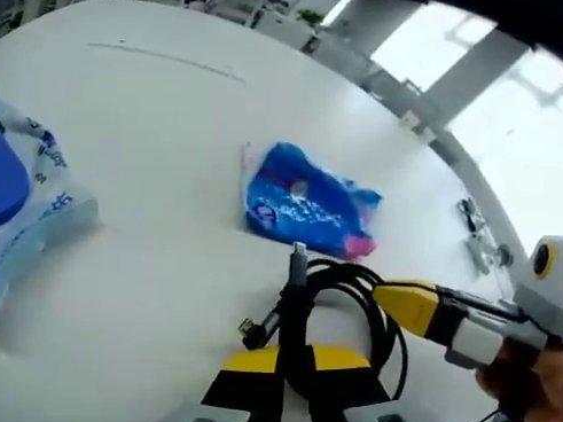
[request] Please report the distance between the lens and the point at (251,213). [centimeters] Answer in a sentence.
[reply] The range from the camera to the point at (251,213) is 16.9 cm.
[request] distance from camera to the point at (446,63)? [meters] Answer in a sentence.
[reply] The range from the camera to the point at (446,63) is 2.085 m.
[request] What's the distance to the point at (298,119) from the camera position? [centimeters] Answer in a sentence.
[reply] The range from the camera to the point at (298,119) is 33.9 cm.
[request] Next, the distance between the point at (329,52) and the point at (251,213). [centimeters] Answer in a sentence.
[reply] The vector from the point at (329,52) to the point at (251,213) has a length of 189.2 cm.
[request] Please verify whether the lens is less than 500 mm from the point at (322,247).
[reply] yep
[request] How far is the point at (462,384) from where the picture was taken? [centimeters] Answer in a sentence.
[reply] Relative to the camera, the point at (462,384) sits at a depth of 19.3 cm.
